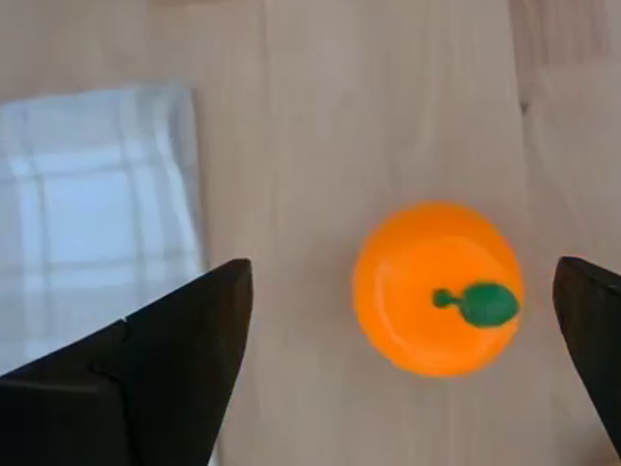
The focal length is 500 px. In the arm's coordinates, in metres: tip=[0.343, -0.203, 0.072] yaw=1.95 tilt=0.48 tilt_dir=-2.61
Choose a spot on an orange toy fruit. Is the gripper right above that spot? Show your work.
Orange toy fruit: at (436, 279)
Spot straight below the gripper: (391, 279)
Offset right in the image ≈ 0.012 m
Offset up in the image ≈ 0.000 m
Image right, in the arm's axes = (cos(yaw), sin(yaw)) = (cos(1.95), sin(1.95)) = (-0.370, 0.929)
Image up, in the arm's axes = (-sin(yaw), cos(yaw)) = (-0.929, -0.370)
Move = offset right × image right + offset up × image up = 0.012 × (-0.370, 0.929) + 0.000 × (-0.929, -0.370) = (-0.004, 0.011) m
Target = tip + move = (0.343, -0.203) + (-0.004, 0.011) = (0.339, -0.192) m
Distance to move = √((-0.004)² + 0.011²) = 0.012 m
Lined up (within 0.02 m)? 0.012 < 0.02, so yes
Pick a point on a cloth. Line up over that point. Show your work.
Cloth: at (26, 198)
Spot straight below the gripper: (391, 279)
Offset right in the image ≈ -0.138 m
Offset up in the image ≈ 0.028 m
Image right, in the arm's axes = (cos(yaw), sin(yaw)) = (cos(1.95), sin(1.95)) = (-0.370, 0.929)
Image up, in the arm's axes = (-sin(yaw), cos(yaw)) = (-0.929, -0.370)
Move = offset right × image right + offset up × image up = -0.138 × (-0.370, 0.929) + 0.028 × (-0.929, -0.370) = (0.025, -0.139) m
Target = tip + move = (0.343, -0.203) + (0.025, -0.139) = (0.368, -0.342) m
Distance to move = √(0.025² + (-0.139)²) = 0.141 m
Lined up already (within 0.02 m)? 0.141 ≥ 0.02, so no
